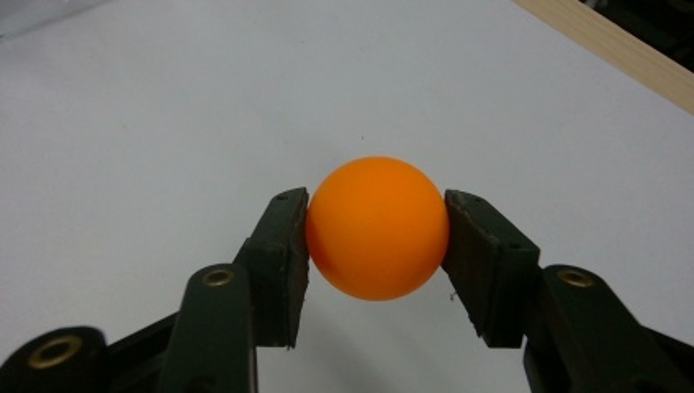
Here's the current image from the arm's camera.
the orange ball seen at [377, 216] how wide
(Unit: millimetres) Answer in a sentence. The breadth of the orange ball seen at [377, 216] is about 36 mm.
